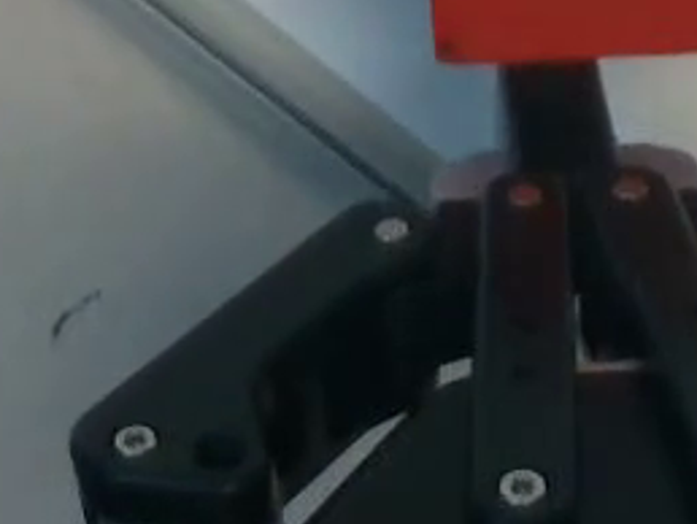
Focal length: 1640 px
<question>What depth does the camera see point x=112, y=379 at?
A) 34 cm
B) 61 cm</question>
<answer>A)</answer>
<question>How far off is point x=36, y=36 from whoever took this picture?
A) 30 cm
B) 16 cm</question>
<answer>A)</answer>
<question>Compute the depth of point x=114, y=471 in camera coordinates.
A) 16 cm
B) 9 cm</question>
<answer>A)</answer>
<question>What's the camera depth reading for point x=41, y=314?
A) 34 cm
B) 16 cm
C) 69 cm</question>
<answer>A)</answer>
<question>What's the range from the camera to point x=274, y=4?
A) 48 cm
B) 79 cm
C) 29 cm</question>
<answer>C)</answer>
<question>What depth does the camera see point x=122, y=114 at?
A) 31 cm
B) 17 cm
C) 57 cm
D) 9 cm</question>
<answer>A)</answer>
